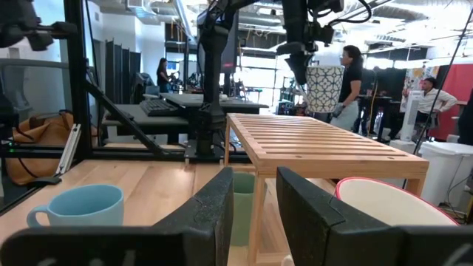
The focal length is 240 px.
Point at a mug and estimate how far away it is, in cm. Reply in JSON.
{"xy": [324, 88], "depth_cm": 57.6}
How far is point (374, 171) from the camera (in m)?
0.343
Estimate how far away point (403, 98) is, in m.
3.512
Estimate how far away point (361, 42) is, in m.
4.551
